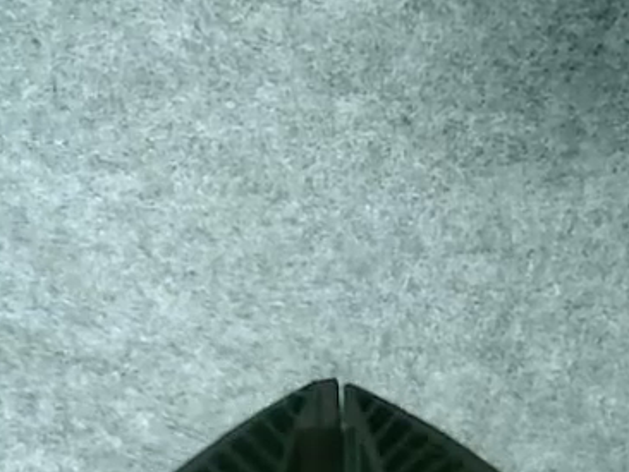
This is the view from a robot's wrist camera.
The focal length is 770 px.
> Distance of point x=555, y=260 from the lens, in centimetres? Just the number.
21.4
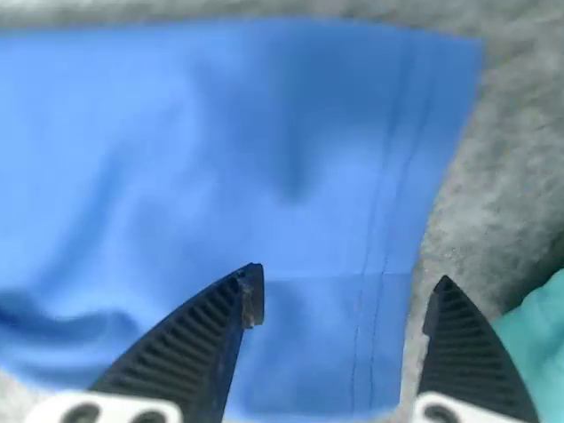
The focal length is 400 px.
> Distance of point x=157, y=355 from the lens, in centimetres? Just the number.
8.9
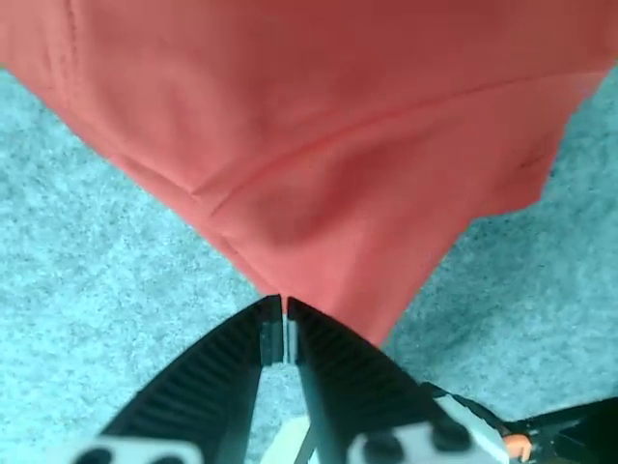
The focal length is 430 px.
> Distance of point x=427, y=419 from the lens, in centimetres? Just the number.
8.2
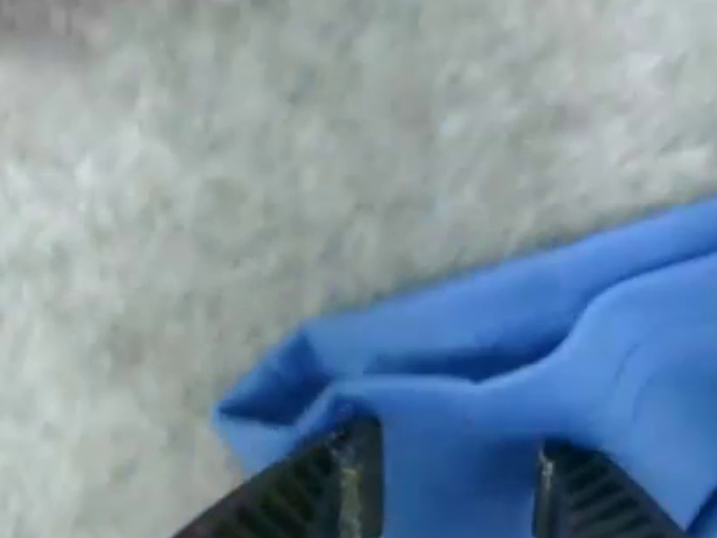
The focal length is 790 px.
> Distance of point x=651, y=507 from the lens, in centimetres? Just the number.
10.4
